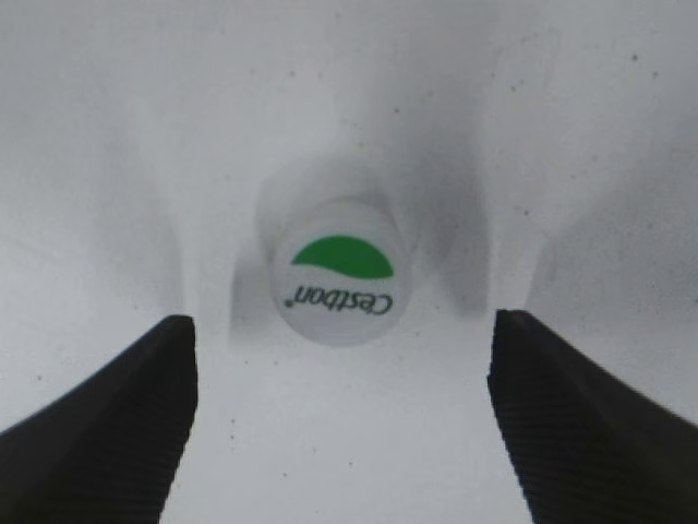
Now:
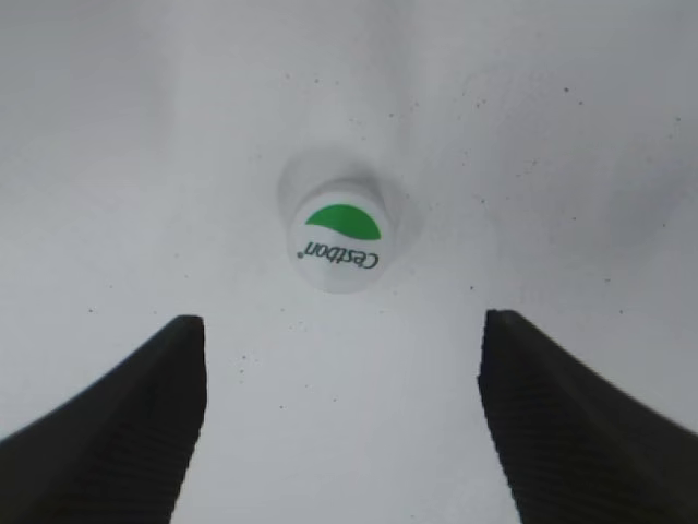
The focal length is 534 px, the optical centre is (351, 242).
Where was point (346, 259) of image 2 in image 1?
[349, 304]
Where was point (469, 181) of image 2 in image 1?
[506, 189]
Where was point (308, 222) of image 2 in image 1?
[295, 260]
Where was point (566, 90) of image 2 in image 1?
[635, 58]
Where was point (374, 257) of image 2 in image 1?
[386, 299]
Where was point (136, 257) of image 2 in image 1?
[87, 311]
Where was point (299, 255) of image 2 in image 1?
[287, 304]
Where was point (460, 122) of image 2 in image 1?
[491, 113]
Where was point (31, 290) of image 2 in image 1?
out of view
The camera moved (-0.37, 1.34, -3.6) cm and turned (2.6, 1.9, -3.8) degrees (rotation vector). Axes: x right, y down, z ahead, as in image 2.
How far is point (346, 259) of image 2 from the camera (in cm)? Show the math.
In image 1: (349, 304)
Lens distortion: small
Without the rotation = (349, 304) rotated by (-2.6, -1.9, 3.8) degrees = (326, 328)
Disparity in y = 328 - 259 = 69 px
Pixels from centre = 328 - 242 = 86 px
Depth = (focal length * move down - pixels from centre * move ahead) / disparity = (534 * 1.34 - 86 * (-3.6)) / 69 = (715.56 - (-309.6)) / 69 = 1025.16 / 69 = 14.9 cm
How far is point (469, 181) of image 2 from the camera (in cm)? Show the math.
In image 1: (506, 189)
Lens distortion: small
Without the rotation = (506, 189) rotated by (-2.6, -1.9, 3.8) degrees = (489, 223)
Disparity in y = 223 - 181 = 42 px
Pixels from centre = 223 - 242 = -19 px
Depth = (focal length * move down - pixels from centre * move ahead) / disparity = (534 * 1.34 - (-19) * (-3.6)) / 42 = (715.56 - 68.4) / 42 = 647.16 / 42 = 15.4 cm
